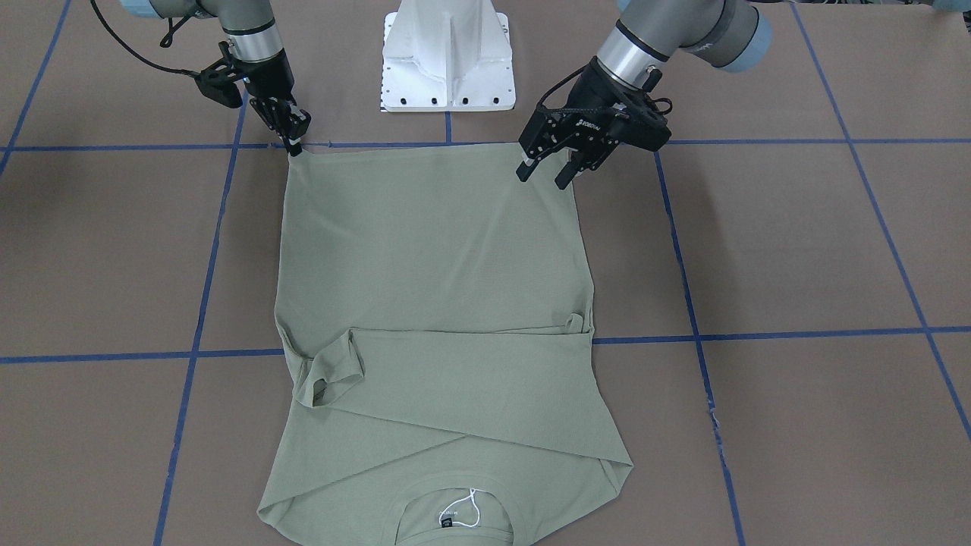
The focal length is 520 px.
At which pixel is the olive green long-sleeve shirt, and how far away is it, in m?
(435, 324), 0.843 m
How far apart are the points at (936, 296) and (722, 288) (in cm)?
38.6
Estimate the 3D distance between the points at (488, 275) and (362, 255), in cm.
21.6
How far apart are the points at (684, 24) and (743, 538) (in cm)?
67.7
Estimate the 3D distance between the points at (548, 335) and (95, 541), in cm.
68.9
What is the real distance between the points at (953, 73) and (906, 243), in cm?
48.6
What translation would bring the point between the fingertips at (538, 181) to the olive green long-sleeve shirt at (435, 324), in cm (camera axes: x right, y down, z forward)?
-15.7, 21.1, 10.2
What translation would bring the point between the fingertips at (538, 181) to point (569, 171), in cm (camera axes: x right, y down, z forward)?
4.2, -1.4, -0.3
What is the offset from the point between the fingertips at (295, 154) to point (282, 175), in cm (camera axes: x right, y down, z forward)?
-2.7, 3.6, 1.1
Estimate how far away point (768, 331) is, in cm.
87.4
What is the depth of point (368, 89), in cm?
104.9
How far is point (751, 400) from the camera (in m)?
0.81
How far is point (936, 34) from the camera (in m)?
1.19
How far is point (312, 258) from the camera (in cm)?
88.4
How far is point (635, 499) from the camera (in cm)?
75.1
